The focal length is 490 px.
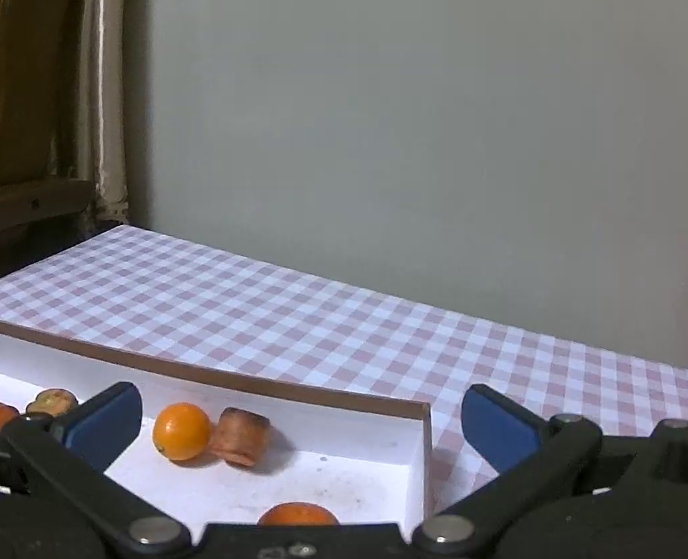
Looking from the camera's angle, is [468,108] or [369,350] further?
[468,108]

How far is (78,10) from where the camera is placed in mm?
529

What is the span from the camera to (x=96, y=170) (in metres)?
0.61

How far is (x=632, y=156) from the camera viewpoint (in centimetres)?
38.0

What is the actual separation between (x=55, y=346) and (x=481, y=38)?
430 mm

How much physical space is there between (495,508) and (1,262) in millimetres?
632

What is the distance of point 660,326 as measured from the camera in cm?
40.8

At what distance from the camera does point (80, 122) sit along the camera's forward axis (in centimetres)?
59.0

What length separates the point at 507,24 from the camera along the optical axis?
15.44 inches

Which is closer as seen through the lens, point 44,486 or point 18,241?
point 44,486

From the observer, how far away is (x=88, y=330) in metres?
0.37

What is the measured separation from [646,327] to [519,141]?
217 mm

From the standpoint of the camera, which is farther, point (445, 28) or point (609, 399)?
point (445, 28)

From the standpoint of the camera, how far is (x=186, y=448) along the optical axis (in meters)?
0.24

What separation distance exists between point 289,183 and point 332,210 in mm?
60

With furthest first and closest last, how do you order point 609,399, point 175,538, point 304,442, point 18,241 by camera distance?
point 18,241 → point 609,399 → point 304,442 → point 175,538

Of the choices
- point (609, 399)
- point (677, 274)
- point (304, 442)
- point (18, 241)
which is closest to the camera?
point (304, 442)

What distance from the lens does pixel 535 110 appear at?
1.338ft

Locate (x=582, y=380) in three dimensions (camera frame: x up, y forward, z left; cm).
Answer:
(-8.1, 36.1, -19.2)

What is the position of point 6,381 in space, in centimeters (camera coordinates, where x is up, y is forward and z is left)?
(-7.4, 28.7, 23.6)

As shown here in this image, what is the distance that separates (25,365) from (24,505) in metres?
0.29

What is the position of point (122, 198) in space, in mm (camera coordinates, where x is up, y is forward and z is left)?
(114, 642, 309)

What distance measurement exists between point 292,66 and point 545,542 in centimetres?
52.7
